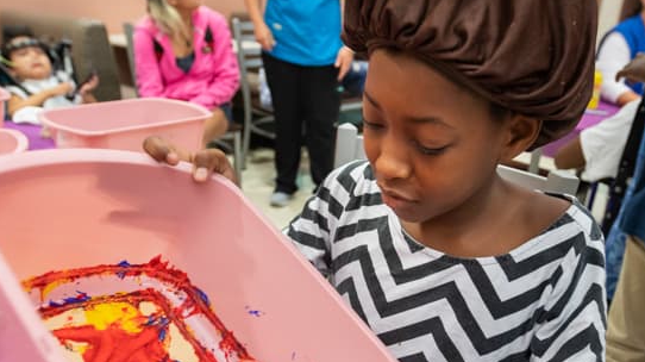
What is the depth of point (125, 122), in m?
1.312
